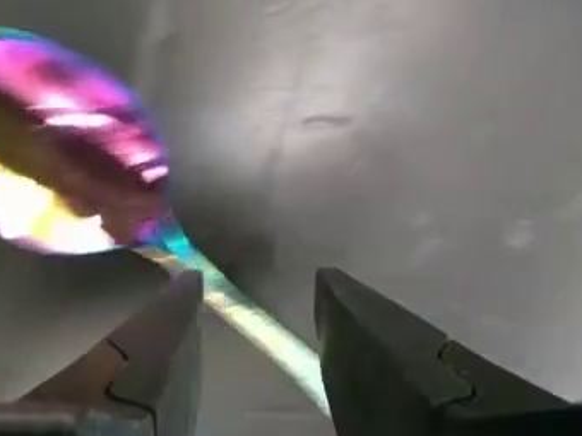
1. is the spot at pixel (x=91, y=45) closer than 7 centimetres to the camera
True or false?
False
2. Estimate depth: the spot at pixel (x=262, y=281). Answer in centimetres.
Its depth is about 13.0 centimetres.
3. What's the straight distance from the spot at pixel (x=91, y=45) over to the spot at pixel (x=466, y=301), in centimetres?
It's about 11.1 centimetres.
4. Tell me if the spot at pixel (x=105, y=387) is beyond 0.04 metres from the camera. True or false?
True
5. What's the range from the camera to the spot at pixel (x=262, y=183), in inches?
5.0 inches or so.
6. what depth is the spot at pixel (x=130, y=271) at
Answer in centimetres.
Estimated at 11.8 centimetres.
